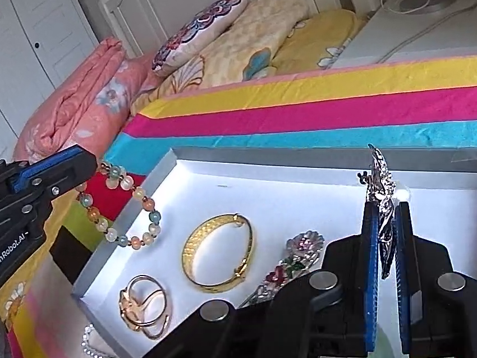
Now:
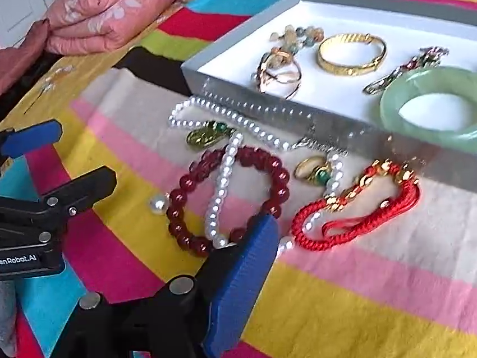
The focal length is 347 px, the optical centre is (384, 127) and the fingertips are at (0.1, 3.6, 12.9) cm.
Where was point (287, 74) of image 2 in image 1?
[151, 307]
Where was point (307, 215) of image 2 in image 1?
out of view
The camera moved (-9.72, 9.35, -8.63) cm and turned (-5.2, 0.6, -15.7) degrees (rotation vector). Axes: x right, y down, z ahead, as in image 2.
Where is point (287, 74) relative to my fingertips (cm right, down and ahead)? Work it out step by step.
Same point in image 1: (151, 307)
Lens distortion: too large to triangulate
Depth ≈ 26.5 cm
Right of the camera ≈ -7.8 cm
Down from the camera ≈ -4.2 cm
Offset = (right, down, depth) - fingertips = (-7.8, -4.2, 26.5) - (0.1, 3.6, 12.9) = (-7.9, -7.8, 13.6) cm
Between the fingers? no
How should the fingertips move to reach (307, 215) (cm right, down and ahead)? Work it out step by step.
Same point in image 1: out of view, so can't triangulate
Depth ≈ 16.3 cm
Right of the camera ≈ -3.8 cm
Down from the camera ≈ 4.3 cm
Offset = (right, down, depth) - fingertips = (-3.8, 4.3, 16.3) - (0.1, 3.6, 12.9) = (-3.9, 0.7, 3.4) cm
Between the fingers? no
